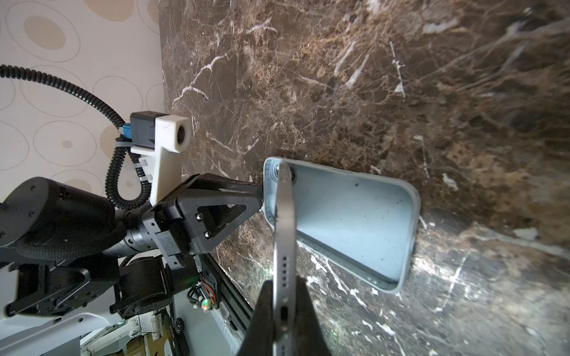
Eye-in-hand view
Depth check: is the phone seen at (283, 246) in front of pixel (465, 238) from the camera's point of view? (Y/N)
=> Y
Which is closer to where the photo was taken from, pixel (499, 36) or pixel (430, 312)?
=> pixel (499, 36)
From the camera, how far is the case seen at (348, 222) (inches)?
=> 6.4in
Which is farther out, pixel (399, 116) or pixel (331, 58)?
=> pixel (331, 58)
Estimate the distance between the camera and pixel (252, 217). Use inches.
=> 10.8in
Let me know the depth of pixel (160, 202). Use inches.
=> 7.8in
